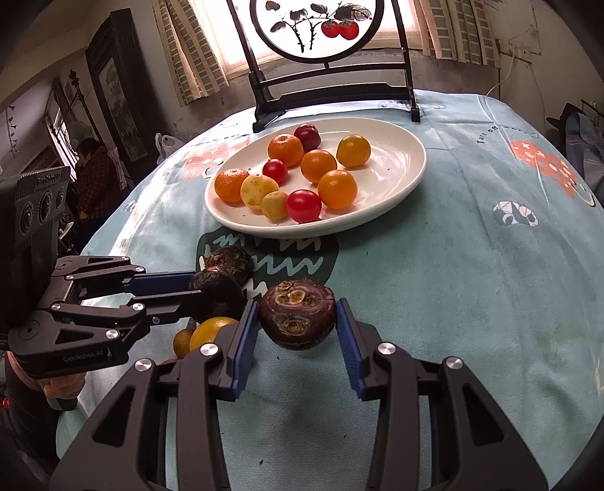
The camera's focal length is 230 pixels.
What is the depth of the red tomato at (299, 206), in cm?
19.7
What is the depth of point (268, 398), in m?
0.12
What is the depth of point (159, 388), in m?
0.06
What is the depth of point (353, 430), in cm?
9.5
